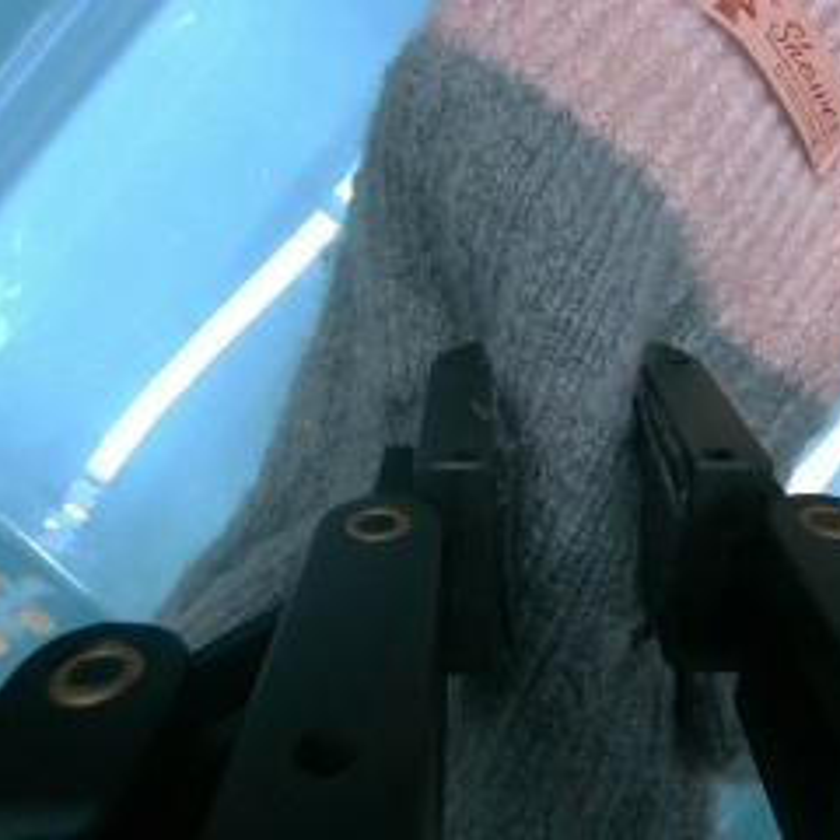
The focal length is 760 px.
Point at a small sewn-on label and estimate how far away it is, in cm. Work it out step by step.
Position in the image: (827, 113)
Opposite edges: (767, 83), (824, 42)
Span in the image = sqrt((824 - 767)^2 + (83 - 42)^2) = 70 px
Actual span ≈ 1.1 cm
Depth = focal length * actual span / span in the image = 760 * 1.1 / 70 = 11.9 cm
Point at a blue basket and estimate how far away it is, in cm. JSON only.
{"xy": [61, 166], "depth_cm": 19.5}
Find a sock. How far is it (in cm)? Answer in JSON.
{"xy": [558, 236], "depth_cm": 10.1}
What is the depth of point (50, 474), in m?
0.19
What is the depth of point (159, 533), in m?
0.19
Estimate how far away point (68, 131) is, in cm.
19.6
